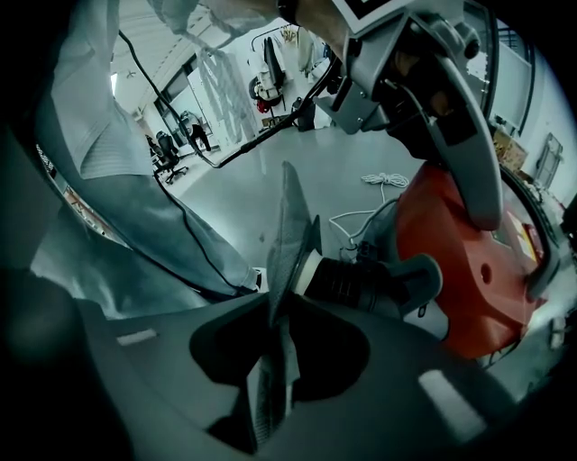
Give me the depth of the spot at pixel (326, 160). Approximately 101.6 cm.
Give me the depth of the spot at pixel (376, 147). Approximately 104.1 cm.
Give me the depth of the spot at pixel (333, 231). Approximately 60.4 cm.
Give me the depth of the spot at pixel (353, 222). Approximately 60.2 cm.
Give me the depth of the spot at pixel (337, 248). Approximately 54.5 cm.
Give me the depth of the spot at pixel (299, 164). Approximately 106.7 cm.
